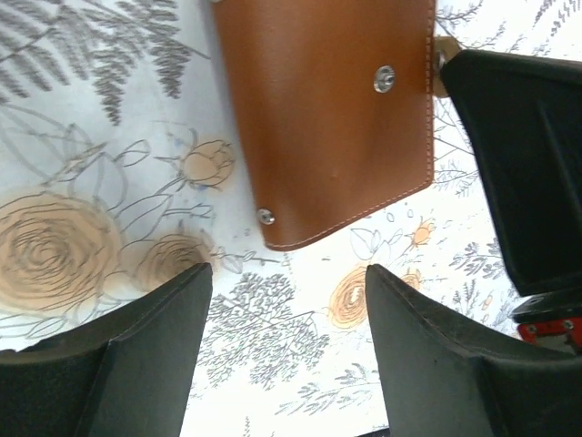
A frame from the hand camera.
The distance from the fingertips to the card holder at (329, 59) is 7.6cm.
